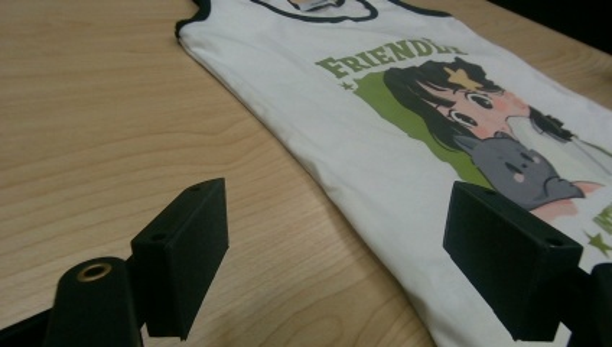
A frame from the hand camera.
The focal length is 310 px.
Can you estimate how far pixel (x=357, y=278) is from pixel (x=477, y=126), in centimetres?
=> Around 17.1 centimetres, point to point.
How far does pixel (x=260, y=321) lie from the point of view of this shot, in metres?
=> Its depth is about 0.113 metres.
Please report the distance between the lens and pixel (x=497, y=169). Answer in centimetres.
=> It's 20.2 centimetres away.
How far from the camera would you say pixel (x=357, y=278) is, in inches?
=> Close to 5.2 inches.
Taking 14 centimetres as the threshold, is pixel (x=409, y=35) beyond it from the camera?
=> Yes
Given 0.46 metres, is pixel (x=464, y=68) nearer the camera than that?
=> Yes
